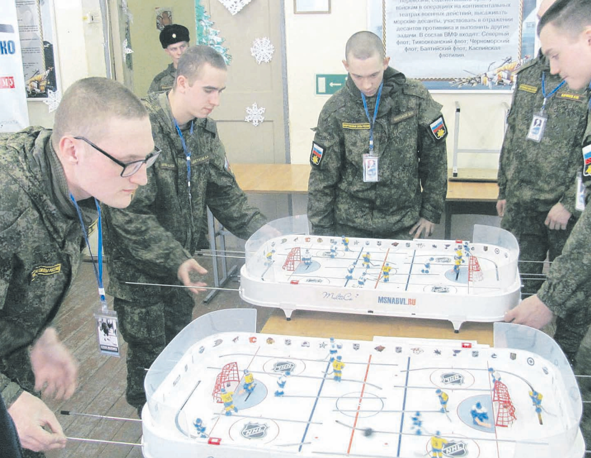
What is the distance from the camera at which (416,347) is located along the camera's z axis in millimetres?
1818

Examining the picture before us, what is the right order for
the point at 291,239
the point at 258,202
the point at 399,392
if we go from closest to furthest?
the point at 399,392
the point at 291,239
the point at 258,202

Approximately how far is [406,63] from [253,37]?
1.26 m

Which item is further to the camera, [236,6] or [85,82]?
[236,6]

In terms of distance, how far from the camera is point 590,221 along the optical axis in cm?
190

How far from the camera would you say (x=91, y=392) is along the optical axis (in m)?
3.25

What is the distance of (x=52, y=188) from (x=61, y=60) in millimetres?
3652

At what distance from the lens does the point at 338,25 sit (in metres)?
4.55

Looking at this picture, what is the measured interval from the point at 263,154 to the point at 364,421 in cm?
379

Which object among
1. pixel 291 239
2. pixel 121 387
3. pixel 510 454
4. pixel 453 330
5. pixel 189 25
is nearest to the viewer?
pixel 510 454

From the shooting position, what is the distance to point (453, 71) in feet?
14.5

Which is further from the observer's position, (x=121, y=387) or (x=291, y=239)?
(x=121, y=387)

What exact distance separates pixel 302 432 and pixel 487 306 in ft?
2.96

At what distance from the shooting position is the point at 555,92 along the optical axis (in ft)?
9.66

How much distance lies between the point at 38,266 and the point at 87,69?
360 cm

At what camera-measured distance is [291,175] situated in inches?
180

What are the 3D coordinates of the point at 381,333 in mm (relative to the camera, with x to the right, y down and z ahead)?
(306, 371, 2080)

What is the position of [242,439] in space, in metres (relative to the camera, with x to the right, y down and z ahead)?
(-0.13, 0.52, 1.45)

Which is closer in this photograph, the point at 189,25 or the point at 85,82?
the point at 85,82

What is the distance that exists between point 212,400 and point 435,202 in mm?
1853

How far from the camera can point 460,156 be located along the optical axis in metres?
4.61

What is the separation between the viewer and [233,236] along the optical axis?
17.6ft

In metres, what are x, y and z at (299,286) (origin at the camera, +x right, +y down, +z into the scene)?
(0.02, 0.21, 2.17)
